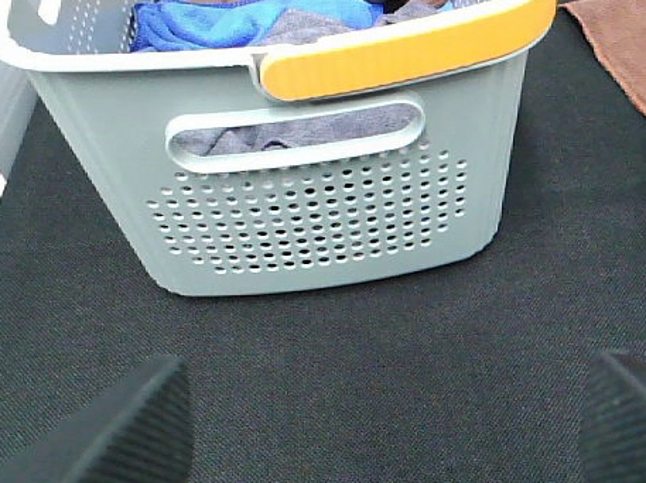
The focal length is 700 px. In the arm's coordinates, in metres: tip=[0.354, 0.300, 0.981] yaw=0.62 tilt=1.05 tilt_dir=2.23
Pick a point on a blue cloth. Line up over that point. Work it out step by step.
Blue cloth: pixel (239, 19)
Going straight down, the gripper lands: below the picture
Gap right in the picture ~ -0.110 m
Gap up in the picture ~ 0.372 m
Picture right, in the arm's axes = (cos(yaw), sin(yaw)) = (cos(0.62), sin(0.62)) = (0.814, 0.581)
Picture up, in the arm's axes = (-sin(yaw), cos(yaw)) = (-0.581, 0.814)
Move = gap right * picture right + gap up * picture up = -0.110 * (0.814, 0.581) + 0.372 * (-0.581, 0.814) = (-0.306, 0.239) m
Target = tip + move = (0.354, 0.300) + (-0.306, 0.239) = (0.048, 0.539) m
Distance to move = sqrt((-0.306)**2 + 0.239**2) = 0.388 m
Lined up to begin with (within 0.02 m)? 0.388 >= 0.02, so no
